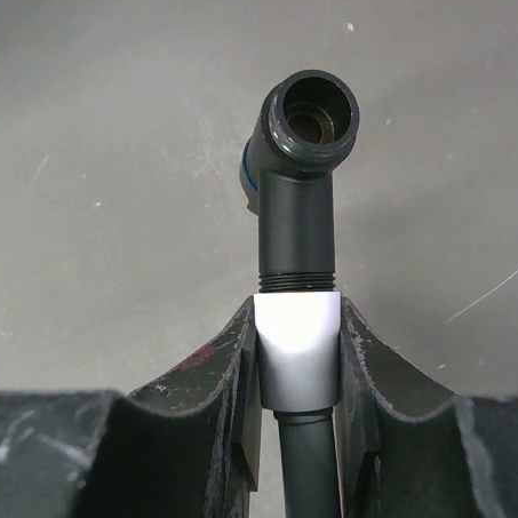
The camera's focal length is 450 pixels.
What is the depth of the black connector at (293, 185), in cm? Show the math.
Actual size ≈ 5.2 cm
Endpoints: (277, 290), (311, 71)
Apparent size = sqrt((311 - 277)^2 + (290 - 71)^2) = 222 px
Distance from the camera = focal length * actual size / apparent size = 450 * 5.2 / 222 = 10.5 cm
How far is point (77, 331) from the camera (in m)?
0.26
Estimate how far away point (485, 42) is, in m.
0.24
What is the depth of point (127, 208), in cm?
27.0
